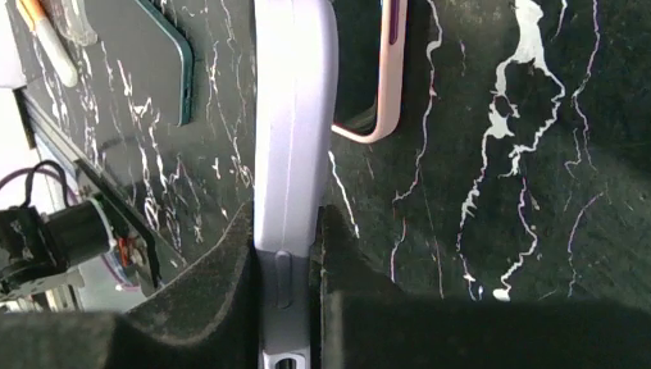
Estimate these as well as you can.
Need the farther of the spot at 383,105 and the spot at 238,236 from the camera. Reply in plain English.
Farther: the spot at 383,105
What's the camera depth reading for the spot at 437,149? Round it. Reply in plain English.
21cm, roughly.
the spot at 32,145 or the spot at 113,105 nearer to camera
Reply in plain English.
the spot at 113,105
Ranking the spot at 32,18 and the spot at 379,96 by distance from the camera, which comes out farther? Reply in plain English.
The spot at 32,18 is the more distant one.
